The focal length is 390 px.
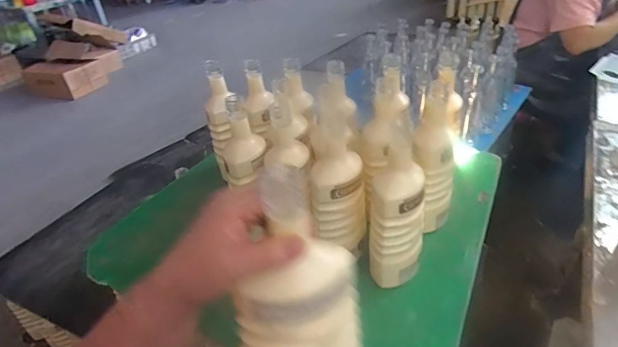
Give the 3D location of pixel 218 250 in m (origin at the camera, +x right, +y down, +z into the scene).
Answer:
(-0.067, 0.058, 0.290)

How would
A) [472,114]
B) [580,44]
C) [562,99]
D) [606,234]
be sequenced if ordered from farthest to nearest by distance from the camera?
[562,99] > [580,44] > [472,114] > [606,234]

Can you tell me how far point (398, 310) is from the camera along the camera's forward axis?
565 millimetres

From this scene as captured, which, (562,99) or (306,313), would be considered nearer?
(306,313)

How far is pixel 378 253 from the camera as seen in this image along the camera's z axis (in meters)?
0.561

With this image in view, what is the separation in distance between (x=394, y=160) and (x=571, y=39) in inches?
50.92

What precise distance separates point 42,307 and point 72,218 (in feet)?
1.085

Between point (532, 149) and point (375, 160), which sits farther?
point (532, 149)

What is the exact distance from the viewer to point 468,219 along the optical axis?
709 mm

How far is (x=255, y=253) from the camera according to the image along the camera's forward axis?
0.939 feet

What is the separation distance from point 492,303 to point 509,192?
2.374 ft

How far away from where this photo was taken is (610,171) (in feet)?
2.706

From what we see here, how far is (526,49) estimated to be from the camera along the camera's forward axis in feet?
5.091

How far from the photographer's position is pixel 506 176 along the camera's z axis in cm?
190.3

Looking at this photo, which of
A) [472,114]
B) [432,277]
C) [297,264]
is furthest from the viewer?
[472,114]

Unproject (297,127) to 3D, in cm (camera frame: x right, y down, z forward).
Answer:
(-2.0, -8.1, 69.0)

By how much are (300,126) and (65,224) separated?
95.1 cm

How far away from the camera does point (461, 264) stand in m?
0.622

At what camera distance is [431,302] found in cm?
57.1

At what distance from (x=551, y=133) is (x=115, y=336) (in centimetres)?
192.6

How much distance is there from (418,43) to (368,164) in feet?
2.647

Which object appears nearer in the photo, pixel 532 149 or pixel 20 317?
pixel 20 317

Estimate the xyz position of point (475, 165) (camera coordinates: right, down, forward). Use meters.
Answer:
(0.372, -0.018, 0.847)
